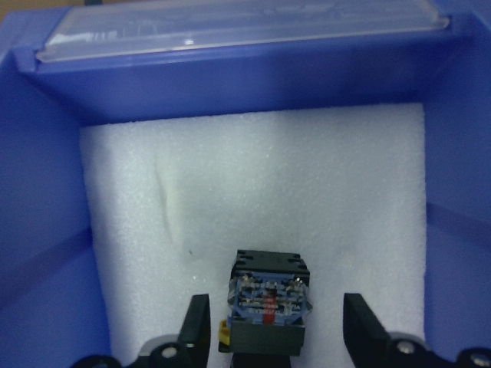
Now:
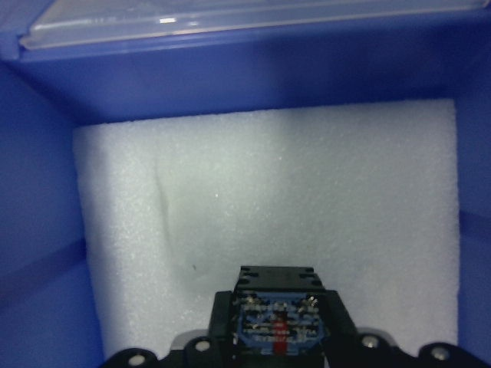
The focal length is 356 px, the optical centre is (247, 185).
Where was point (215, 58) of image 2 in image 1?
[209, 69]
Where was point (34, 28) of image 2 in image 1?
[49, 44]
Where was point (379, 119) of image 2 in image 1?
[356, 121]
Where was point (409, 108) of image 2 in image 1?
[383, 111]
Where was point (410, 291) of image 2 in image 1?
[381, 273]
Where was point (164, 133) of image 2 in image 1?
[163, 132]
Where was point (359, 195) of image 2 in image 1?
[338, 188]
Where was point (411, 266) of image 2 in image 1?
[383, 251]
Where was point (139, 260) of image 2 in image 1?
[141, 246]
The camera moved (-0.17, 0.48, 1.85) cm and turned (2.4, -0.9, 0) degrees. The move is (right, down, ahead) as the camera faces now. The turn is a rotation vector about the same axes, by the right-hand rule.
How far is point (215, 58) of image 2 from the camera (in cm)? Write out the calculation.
In image 1: (209, 69)
Lens distortion: small
With the camera's turn undone = (209, 69) rotated by (-2.4, 0.9, 0) degrees = (215, 85)
Parallax in y = 85 - 58 = 27 px
Pixels from centre = 85 - 185 = -100 px
Depth = (focal length * move down - pixels from centre * move ahead) / parallax = (356 * 0.48 - (-100) * 1.85) / 27 = (170.88 - (-185)) / 27 = 355.88 / 27 = 13.2 cm
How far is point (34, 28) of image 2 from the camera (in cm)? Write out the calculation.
In image 1: (49, 44)
Lens distortion: small
With the camera's turn undone = (49, 44) rotated by (-2.4, 0.9, 0) degrees = (59, 62)
Parallax in y = 62 - 28 = 34 px
Pixels from centre = 62 - 185 = -123 px
Depth = (focal length * move down - pixels from centre * move ahead) / parallax = (356 * 0.48 - (-123) * 1.85) / 34 = (170.88 - (-227.55)) / 34 = 398.43 / 34 = 11.7 cm
